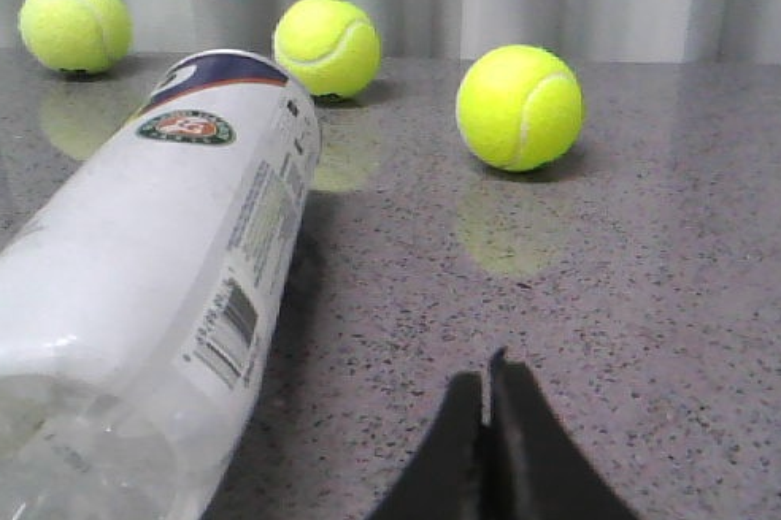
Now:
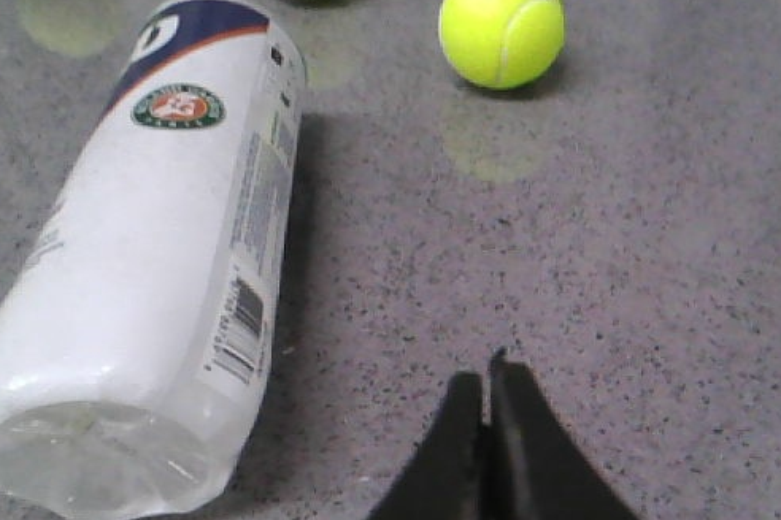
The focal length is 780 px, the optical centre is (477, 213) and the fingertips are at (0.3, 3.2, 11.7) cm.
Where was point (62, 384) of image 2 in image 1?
[17, 353]
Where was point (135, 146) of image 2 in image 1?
[136, 152]
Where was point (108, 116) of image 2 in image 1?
[114, 135]
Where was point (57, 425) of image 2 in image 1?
[2, 416]
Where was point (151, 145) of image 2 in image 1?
[153, 151]
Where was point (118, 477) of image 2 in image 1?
[65, 504]
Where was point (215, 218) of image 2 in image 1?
[213, 219]
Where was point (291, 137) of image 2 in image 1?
[301, 183]
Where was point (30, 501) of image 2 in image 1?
out of view
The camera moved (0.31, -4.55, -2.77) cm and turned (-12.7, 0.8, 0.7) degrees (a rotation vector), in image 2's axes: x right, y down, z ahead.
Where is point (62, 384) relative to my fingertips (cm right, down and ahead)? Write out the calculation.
Same point in image 1: (17, 353)
Lens distortion: small
Corrected for the turn = (17, 353) rotated by (12.7, -0.8, -0.7) degrees = (10, 185)
Parallax in y = 185 − 384 = -199 px
Pixels from centre = 185 − 213 = -28 px
Depth = (focal length × move down − pixels from centre × move ahead) ÷ parallax = (780 × (-4.55) − (-28) × (-2.77)) ÷ (-199) = (-3549 − 77.56) ÷ (-199) = -3626.56 ÷ (-199) = 18.2 cm
Right of the camera = (x − centre x) × depth ÷ focal length = (62 − 477) × 18.2 ÷ 780 = -9.7 cm
Down from the camera = (y − centre y) × depth ÷ focal length = (384 − 213) × 18.2 ÷ 780 = 4.0 cm
From the fingertips = (right, down, depth) − fingertips = (-9.7, 4.0, 18.2) − (0.3, 3.2, 11.7) = (-10.0, 0.8, 6.5) cm
Would the fingertips close on that exact spot? no
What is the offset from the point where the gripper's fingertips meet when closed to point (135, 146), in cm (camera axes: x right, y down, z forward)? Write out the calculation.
Same point in image 1: (136, 152)
Lens distortion: small
Corrected for the turn = (136, 152) rotated by (12.7, -0.8, -0.7) degrees = (106, -24)
Parallax in y = -24 − 146 = -170 px
Pixels from centre = -24 − 213 = -237 px
Depth = (focal length × move down − pixels from centre × move ahead) ÷ parallax = (780 × (-4.55) − (-237) × (-2.77)) ÷ (-170) = (-3549 − 656.49) ÷ (-170) = -4205.49 ÷ (-170) = 24.7 cm
Right of the camera = (x − centre x) × depth ÷ focal length = (135 − 477) × 24.7 ÷ 780 = -10.8 cm
Down from the camera = (y − centre y) × depth ÷ focal length = (146 − 213) × 24.7 ÷ 780 = -2.1 cm
From the fingertips = (right, down, depth) − fingertips = (-10.8, -2.1, 24.7) − (0.3, 3.2, 11.7) = (-11.1, -5.3, 13.0) cm
Would the fingertips close on that exact spot? no
